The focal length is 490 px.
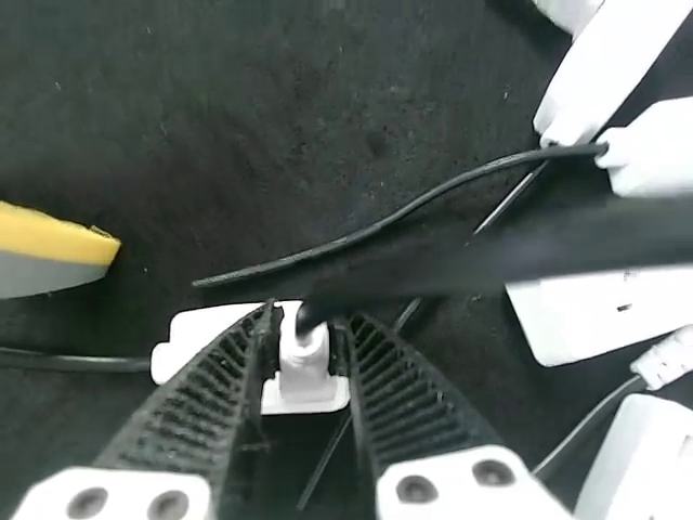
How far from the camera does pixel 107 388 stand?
0.499 feet

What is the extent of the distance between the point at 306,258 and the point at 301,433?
53 millimetres

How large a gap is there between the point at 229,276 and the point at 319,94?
0.230ft

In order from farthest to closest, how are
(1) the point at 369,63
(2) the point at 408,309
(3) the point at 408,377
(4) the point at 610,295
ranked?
1. (1) the point at 369,63
2. (2) the point at 408,309
3. (4) the point at 610,295
4. (3) the point at 408,377

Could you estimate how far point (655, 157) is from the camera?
0.138m

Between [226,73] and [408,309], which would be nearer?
[408,309]

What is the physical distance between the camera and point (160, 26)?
0.593 ft

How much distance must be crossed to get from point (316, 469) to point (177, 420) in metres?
0.067

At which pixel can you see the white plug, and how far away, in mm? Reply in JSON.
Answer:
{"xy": [303, 378], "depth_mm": 122}

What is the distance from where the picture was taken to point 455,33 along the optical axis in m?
0.173

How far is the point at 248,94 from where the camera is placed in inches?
6.78

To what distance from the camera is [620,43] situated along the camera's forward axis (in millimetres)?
141

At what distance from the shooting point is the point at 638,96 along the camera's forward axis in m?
0.165

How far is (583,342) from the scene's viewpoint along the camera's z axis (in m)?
0.130

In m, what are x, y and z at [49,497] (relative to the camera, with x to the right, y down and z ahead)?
(-0.043, 0.036, 0.072)

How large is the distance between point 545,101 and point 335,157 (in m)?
0.067

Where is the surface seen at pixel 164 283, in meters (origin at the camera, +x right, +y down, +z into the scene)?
(-0.057, 0.010, 0.159)

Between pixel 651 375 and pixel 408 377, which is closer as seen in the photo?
pixel 408 377
